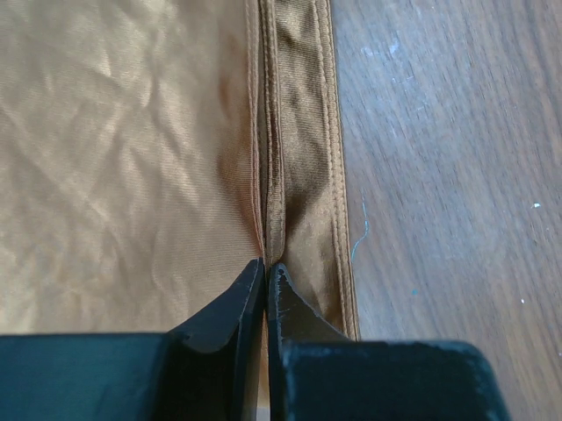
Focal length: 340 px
For the cloth at [170, 136], what's the left/right correction for the gripper? Tell me briefly. Answer: 4.9 cm left.
How far does the camera sit from the cloth at [170, 136]? Tell me briefly. Answer: Approximately 16.9 cm.
